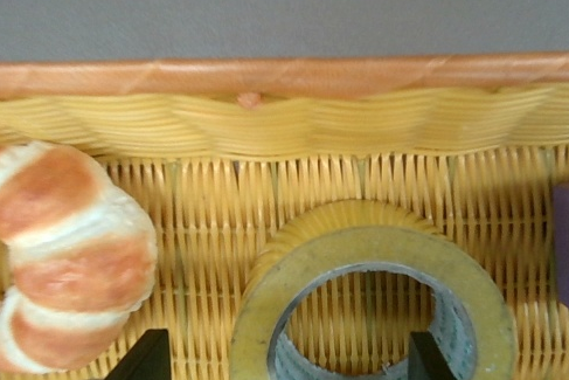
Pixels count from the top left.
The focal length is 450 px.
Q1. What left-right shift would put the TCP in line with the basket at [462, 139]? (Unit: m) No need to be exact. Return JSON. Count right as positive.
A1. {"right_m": 0.07}

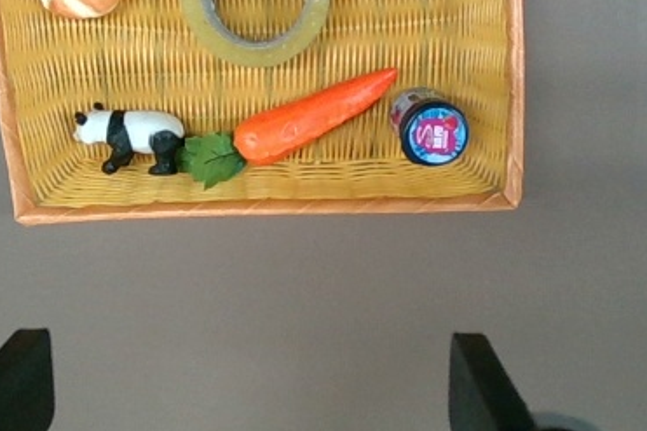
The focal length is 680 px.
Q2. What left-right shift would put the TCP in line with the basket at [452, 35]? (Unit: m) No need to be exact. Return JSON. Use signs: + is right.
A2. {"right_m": 0.14}

